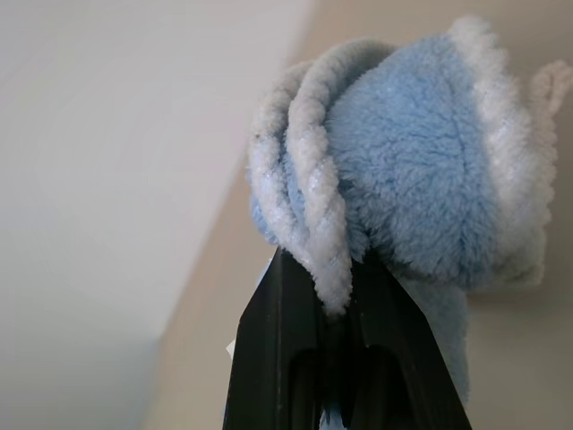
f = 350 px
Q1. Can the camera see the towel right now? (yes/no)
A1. yes

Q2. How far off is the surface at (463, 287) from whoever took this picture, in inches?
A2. about 2.8 inches

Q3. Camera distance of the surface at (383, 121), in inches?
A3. about 2.9 inches

